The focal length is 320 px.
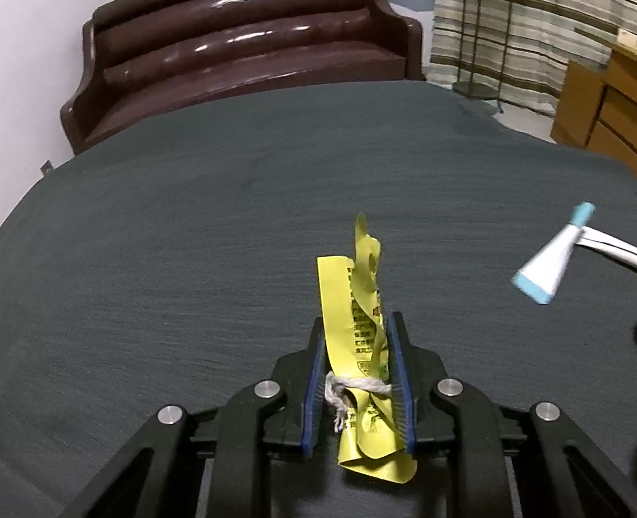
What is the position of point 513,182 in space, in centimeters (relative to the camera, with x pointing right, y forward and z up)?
(15.5, 22.0, 6.2)

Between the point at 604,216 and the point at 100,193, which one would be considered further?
the point at 100,193

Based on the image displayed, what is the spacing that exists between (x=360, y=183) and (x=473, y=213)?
85 mm

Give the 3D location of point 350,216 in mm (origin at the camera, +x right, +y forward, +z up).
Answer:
(21, 208, 27)

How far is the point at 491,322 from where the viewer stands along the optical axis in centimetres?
14.5

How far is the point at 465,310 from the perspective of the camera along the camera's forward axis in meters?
0.152

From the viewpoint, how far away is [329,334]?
10.4 centimetres

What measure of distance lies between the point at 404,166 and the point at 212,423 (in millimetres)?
227

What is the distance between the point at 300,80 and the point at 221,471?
1572 millimetres

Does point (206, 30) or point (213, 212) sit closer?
point (213, 212)

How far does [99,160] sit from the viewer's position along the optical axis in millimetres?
343

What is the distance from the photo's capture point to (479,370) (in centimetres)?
13.0

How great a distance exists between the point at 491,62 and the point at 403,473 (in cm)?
209.9

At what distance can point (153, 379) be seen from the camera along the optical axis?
144mm

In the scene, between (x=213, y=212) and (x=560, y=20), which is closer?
(x=213, y=212)

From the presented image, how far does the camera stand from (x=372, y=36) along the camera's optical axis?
1.548 metres

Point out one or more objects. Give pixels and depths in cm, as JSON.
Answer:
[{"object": "brown sofa", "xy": [247, 40], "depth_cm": 146.4}, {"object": "crumpled yellow wrapper", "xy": [361, 314], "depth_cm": 10.6}, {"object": "dark grey table", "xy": [247, 209], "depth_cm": 22.5}]

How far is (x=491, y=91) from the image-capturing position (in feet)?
4.901
